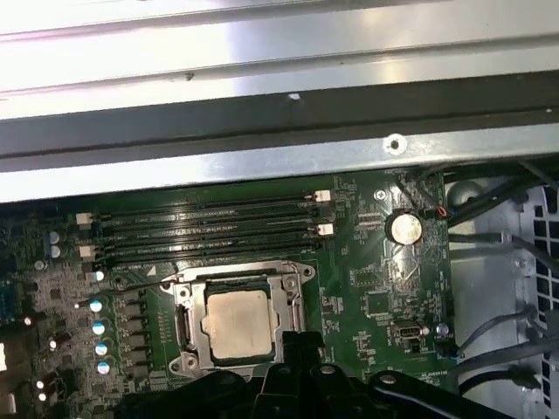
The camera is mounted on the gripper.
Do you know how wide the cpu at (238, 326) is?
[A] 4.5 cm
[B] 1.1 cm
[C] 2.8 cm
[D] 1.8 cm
[A]

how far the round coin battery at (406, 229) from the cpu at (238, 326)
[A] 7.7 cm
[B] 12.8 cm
[B]

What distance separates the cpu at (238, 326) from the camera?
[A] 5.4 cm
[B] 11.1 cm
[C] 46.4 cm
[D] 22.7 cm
[D]

